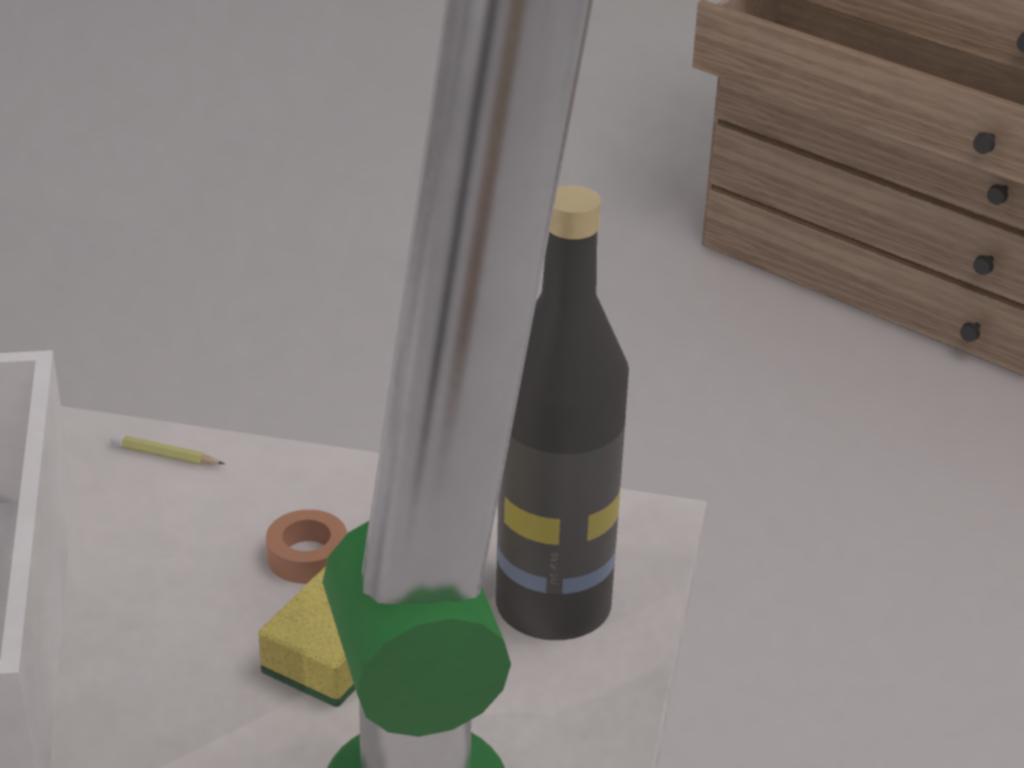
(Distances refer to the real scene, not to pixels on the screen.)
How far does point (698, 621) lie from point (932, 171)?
0.739m

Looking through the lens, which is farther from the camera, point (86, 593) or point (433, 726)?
point (86, 593)

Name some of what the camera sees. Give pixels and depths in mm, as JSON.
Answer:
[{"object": "pencil", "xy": [163, 450], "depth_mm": 1343}]

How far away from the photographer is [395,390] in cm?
89.4

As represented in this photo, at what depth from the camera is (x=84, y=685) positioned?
1.164 meters

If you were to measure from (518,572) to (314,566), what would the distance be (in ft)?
0.468

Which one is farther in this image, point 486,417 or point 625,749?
point 625,749

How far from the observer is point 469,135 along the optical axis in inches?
31.70

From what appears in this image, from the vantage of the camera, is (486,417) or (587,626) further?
(587,626)

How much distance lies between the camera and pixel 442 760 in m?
1.012

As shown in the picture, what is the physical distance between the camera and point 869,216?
2626 mm

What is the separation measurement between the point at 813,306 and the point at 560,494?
1.653m

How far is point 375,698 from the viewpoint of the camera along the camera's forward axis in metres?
0.952

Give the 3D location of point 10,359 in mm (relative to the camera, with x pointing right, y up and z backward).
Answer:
(-326, 16, -1235)

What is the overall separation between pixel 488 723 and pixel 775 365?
1.525 m

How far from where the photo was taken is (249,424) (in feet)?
8.099

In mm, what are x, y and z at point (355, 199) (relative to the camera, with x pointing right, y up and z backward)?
(-243, 286, -2943)

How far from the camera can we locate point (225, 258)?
2.795 meters
